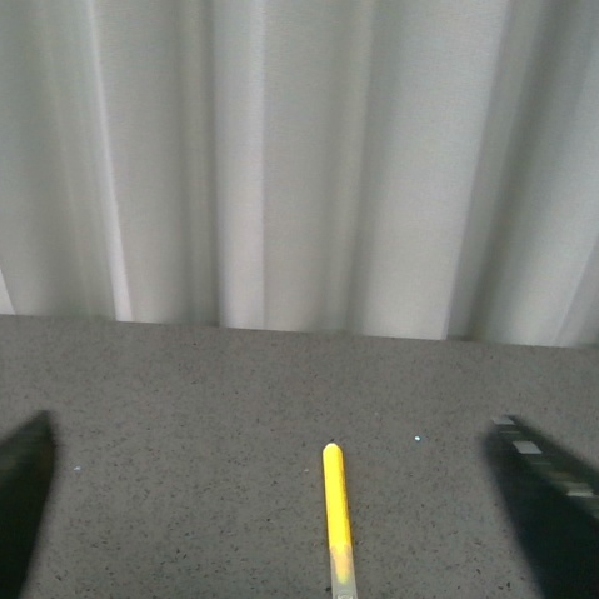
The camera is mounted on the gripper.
Measured only along the gripper's pointing direction, how far away from the fingertips is the yellow marker at (x=334, y=517)?
Answer:
0.22 m
Based on the hand-eye camera, up or down to aim at the yellow marker at (x=334, y=517)?
Answer:
Down
How far should you strafe to line up with the yellow marker at (x=334, y=517)?
Answer:
0.08 m right
